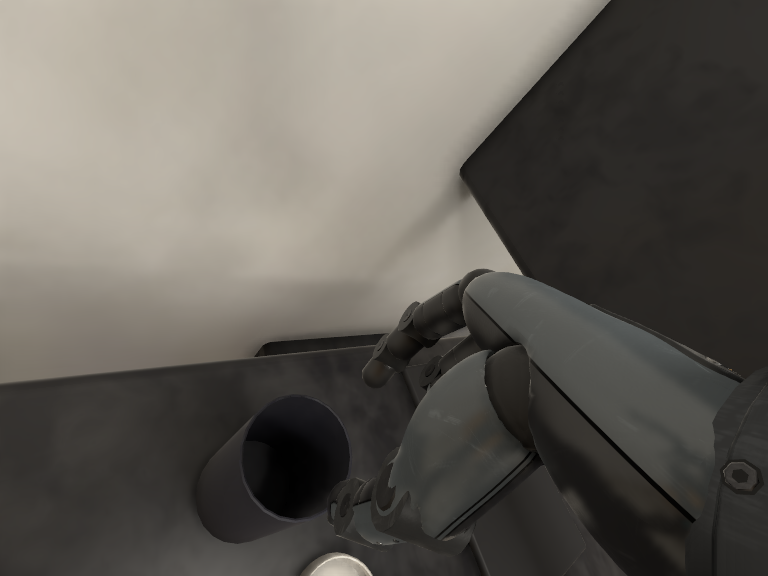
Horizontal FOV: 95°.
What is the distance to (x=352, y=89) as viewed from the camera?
1.012 ft

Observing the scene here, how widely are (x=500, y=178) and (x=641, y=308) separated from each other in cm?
19.6

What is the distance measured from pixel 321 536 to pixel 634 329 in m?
0.296

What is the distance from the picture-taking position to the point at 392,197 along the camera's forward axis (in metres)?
0.450

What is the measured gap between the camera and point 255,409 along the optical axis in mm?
305

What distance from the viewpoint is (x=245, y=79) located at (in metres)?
0.271

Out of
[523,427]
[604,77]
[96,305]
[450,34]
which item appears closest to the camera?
[523,427]

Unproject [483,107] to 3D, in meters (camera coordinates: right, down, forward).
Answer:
(0.107, -0.194, 0.378)

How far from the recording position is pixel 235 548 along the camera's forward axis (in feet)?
0.802

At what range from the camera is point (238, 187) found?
0.353 m

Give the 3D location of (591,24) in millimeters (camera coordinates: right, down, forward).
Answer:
(198, -251, 336)

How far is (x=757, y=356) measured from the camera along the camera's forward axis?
248 millimetres

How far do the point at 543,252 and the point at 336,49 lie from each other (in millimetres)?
267

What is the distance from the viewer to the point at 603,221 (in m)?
0.323

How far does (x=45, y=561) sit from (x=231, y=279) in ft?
1.066

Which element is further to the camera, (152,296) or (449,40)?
(152,296)

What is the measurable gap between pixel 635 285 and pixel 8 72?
1.563 ft

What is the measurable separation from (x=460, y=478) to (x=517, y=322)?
0.040m

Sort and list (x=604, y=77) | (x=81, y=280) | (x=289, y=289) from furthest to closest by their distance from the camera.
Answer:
(x=289, y=289) > (x=81, y=280) > (x=604, y=77)

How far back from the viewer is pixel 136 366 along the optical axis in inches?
22.93

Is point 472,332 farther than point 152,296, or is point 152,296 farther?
point 152,296

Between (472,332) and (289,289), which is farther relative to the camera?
(289,289)

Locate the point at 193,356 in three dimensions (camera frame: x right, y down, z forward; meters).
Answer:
(-0.337, 0.121, 0.624)
